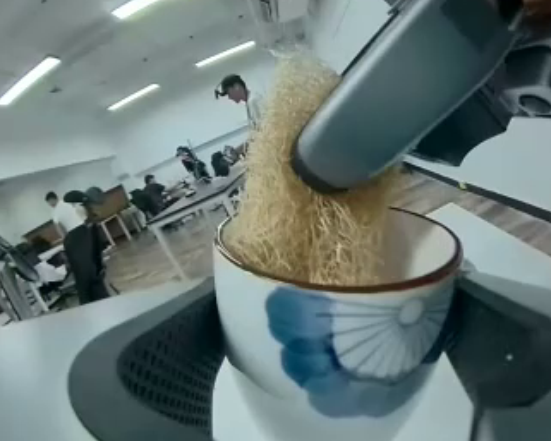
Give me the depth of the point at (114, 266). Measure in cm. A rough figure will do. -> 446 cm
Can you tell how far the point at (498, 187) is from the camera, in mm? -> 1488 mm
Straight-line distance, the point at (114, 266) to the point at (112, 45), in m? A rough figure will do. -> 3.68 m
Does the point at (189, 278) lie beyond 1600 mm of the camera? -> Yes
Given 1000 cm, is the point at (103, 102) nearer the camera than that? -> Yes
